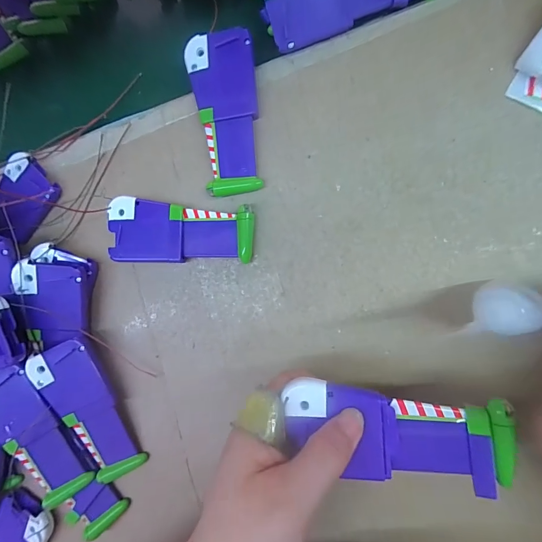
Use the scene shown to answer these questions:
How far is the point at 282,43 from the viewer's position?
242 millimetres

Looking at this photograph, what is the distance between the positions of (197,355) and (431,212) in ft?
0.679

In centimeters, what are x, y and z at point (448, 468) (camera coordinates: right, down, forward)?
(9.6, 10.7, 17.5)

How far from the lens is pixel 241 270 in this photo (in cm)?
25.7

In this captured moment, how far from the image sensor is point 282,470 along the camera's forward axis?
164mm

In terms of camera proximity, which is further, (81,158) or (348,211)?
(81,158)

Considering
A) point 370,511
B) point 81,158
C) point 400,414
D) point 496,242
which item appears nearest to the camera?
point 400,414

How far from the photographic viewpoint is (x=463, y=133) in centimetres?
22.0

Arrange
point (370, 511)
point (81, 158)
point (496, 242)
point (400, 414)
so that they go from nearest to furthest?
point (400, 414) → point (496, 242) → point (370, 511) → point (81, 158)

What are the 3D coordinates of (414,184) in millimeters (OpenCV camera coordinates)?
(101, -61, 229)

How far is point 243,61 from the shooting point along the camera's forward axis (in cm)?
24.4

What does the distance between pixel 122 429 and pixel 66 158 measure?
24.1 cm

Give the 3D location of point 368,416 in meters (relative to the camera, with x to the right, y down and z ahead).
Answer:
(0.054, 0.080, 0.179)

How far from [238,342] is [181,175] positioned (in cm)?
14.4

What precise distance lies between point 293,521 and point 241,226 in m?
0.181

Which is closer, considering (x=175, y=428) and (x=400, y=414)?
(x=400, y=414)

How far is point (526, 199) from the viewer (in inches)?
8.40

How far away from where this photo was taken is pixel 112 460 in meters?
0.269

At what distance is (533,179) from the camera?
213 millimetres

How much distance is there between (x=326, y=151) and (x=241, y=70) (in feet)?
0.293

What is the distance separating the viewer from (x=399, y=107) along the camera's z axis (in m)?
0.231

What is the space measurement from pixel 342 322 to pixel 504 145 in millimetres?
160

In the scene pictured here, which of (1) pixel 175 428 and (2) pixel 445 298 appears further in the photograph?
(1) pixel 175 428
